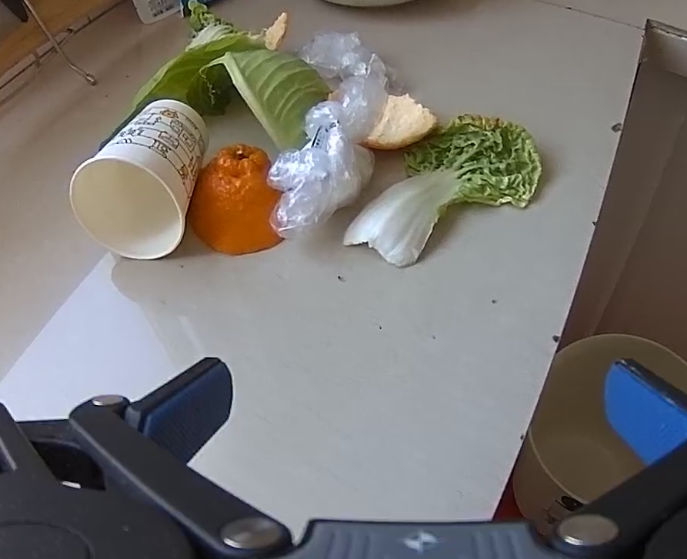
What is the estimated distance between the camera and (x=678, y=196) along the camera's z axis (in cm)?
67.3

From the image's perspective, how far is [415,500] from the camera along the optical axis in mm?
233

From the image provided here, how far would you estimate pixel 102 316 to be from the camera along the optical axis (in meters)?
0.307

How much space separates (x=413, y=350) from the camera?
279 millimetres

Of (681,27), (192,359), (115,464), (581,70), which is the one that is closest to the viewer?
(115,464)

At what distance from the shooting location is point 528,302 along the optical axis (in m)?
0.290

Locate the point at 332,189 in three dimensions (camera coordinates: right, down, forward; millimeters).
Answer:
(-6, -48, 310)

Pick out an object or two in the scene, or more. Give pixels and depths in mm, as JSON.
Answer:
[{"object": "pale worktop", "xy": [349, 326], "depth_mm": 291}, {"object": "paper cup", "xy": [141, 192], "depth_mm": 300}, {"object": "pale-stemmed cabbage leaf", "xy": [457, 180], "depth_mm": 338}]

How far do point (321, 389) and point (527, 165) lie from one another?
0.192 m

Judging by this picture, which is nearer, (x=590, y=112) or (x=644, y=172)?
(x=590, y=112)

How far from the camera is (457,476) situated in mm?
237

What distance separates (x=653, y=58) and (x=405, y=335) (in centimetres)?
45.1

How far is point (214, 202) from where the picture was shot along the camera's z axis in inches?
12.77

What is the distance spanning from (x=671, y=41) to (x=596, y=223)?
32.3 cm

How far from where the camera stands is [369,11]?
502 millimetres

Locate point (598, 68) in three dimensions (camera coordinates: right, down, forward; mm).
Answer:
(212, -175, 423)

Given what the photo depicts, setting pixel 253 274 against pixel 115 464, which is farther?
pixel 253 274

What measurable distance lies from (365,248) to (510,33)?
0.916 ft
